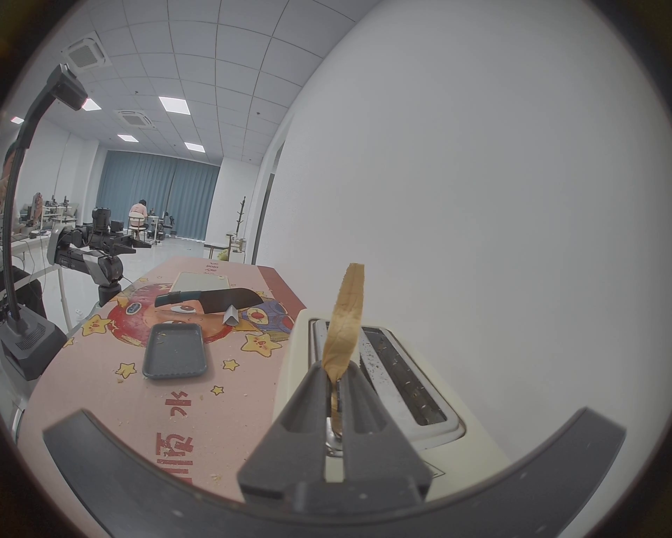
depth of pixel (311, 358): 13.3 cm
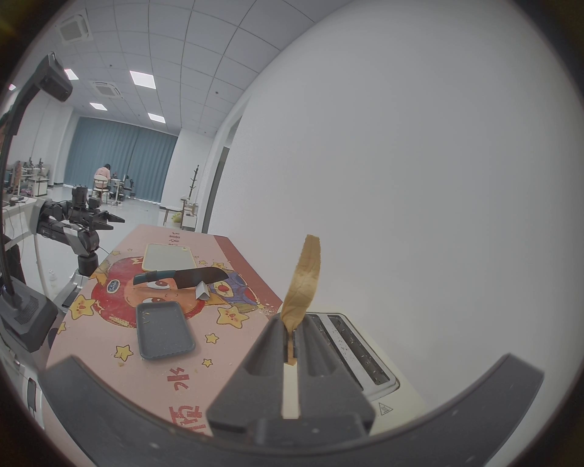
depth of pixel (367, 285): 31.1 cm
